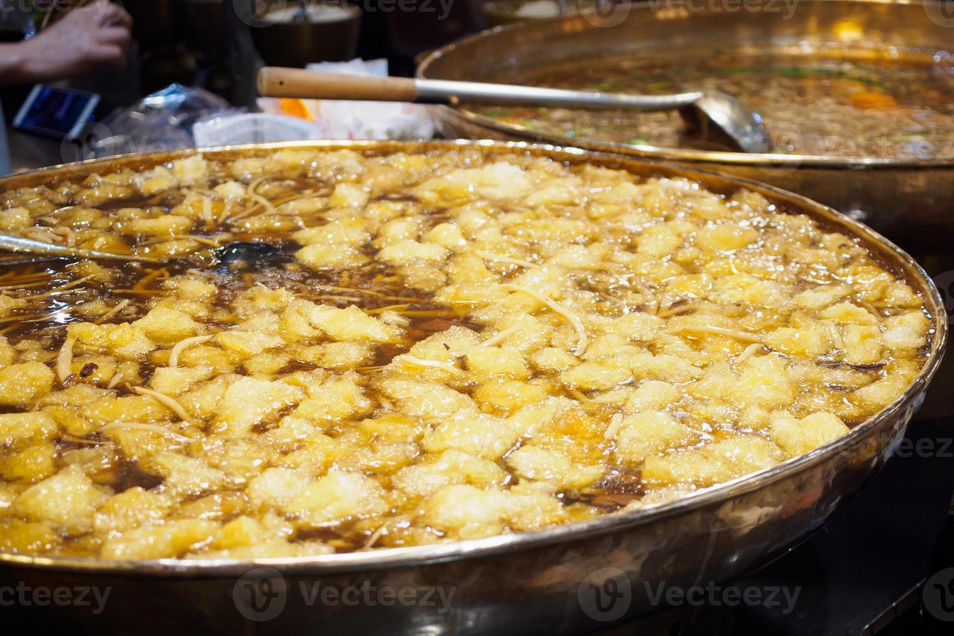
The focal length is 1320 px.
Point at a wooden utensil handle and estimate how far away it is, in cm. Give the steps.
Location: (333, 85)
Edges: (259, 80), (415, 91)
Size in pixels = sqrt((415 - 259)**2 + (91 - 80)**2) = 156 px
True size ~ 11.9 cm
Depth = focal length * true size / size in pixels = 1320 * 11.9 / 156 = 100.7 cm
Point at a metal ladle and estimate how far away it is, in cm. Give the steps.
Location: (507, 93)
Edges: (259, 78), (762, 124)
Size in pixels = sqrt((762 - 259)**2 + (124 - 78)**2) = 505 px
True size ~ 40.9 cm
Depth = focal length * true size / size in pixels = 1320 * 40.9 / 505 = 106.9 cm
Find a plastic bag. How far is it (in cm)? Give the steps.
Location: (156, 122)
Edges: (85, 143), (226, 101)
Size in pixels = sqrt((226 - 85)**2 + (143 - 101)**2) = 147 px
True size ~ 14.6 cm
Depth = focal length * true size / size in pixels = 1320 * 14.6 / 147 = 131.1 cm
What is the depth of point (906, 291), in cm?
82.0
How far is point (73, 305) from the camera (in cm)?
81.0
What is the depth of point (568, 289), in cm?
83.6
